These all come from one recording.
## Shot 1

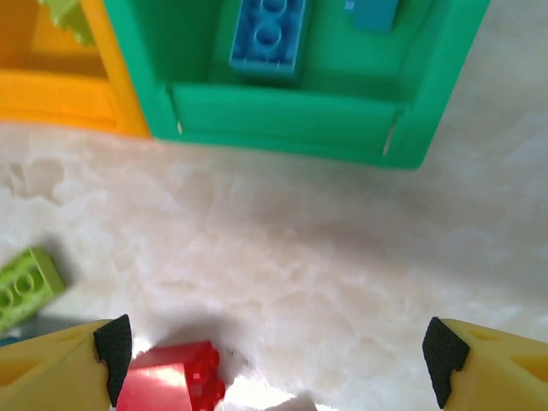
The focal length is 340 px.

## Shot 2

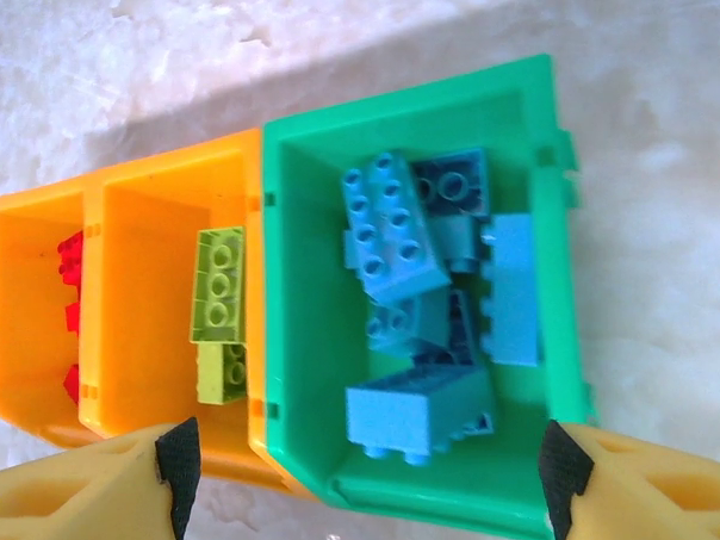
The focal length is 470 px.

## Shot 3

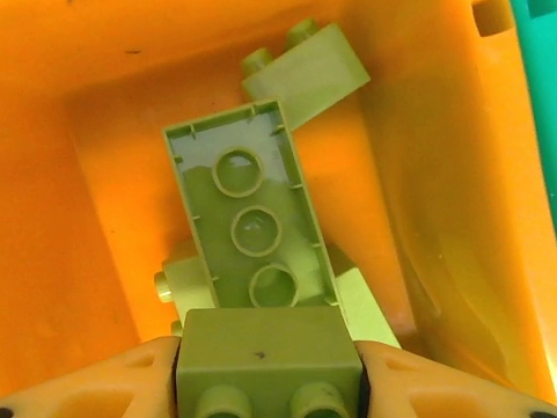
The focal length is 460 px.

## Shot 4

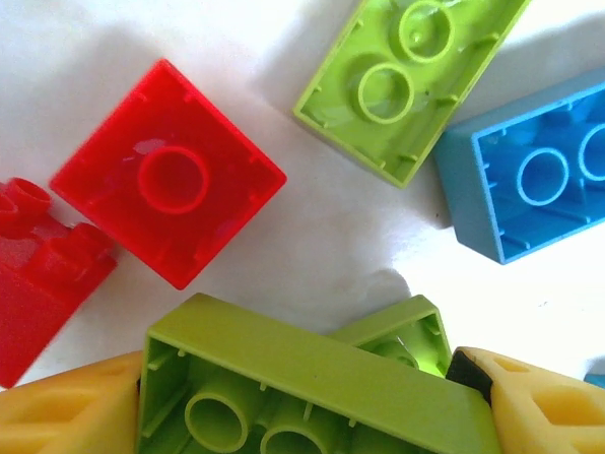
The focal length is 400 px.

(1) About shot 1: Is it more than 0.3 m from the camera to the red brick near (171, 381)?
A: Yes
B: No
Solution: B
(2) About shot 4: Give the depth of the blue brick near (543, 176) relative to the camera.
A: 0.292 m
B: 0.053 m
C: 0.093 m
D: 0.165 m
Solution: C
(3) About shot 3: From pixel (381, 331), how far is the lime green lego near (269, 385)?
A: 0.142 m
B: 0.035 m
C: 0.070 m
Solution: C
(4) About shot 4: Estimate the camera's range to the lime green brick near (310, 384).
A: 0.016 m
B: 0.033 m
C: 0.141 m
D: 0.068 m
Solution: D
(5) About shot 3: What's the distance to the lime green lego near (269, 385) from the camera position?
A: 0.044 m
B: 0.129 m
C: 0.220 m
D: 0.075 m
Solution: D
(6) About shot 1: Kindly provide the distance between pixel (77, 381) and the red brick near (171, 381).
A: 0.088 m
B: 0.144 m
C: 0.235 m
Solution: A
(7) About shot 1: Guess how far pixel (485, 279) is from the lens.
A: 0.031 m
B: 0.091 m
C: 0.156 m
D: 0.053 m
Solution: C
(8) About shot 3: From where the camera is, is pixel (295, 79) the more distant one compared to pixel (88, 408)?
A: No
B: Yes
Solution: B
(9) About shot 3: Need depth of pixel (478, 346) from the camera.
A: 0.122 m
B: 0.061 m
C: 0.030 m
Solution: A
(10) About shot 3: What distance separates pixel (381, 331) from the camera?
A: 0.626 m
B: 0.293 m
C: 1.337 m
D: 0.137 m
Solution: D
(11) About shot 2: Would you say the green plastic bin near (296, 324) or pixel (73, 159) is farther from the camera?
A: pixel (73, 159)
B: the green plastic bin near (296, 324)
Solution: A
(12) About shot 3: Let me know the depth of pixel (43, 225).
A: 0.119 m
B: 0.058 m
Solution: A
